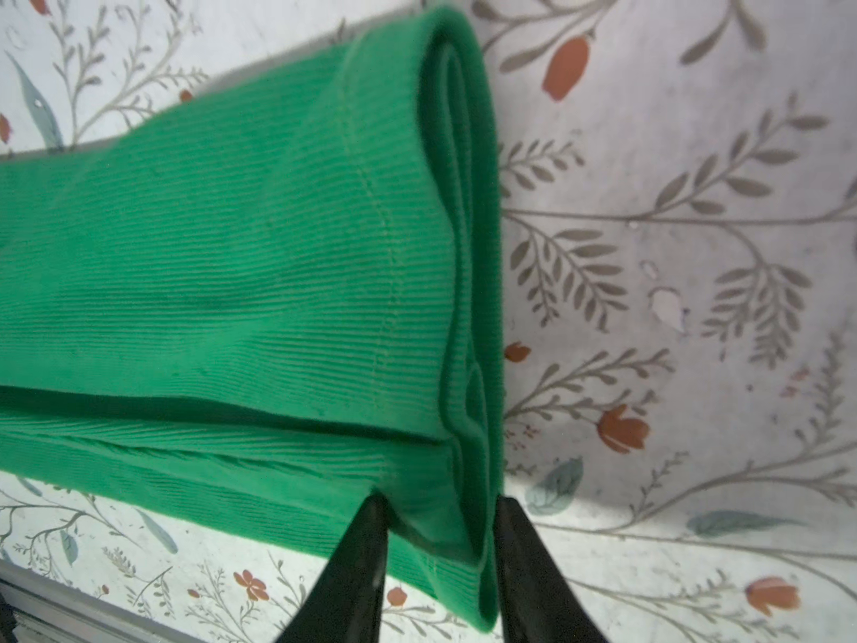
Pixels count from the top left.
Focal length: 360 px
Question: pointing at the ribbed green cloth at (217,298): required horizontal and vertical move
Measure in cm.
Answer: left: 6.2 centimeters and up: 4.5 centimeters

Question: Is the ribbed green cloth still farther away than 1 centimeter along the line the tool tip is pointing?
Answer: yes

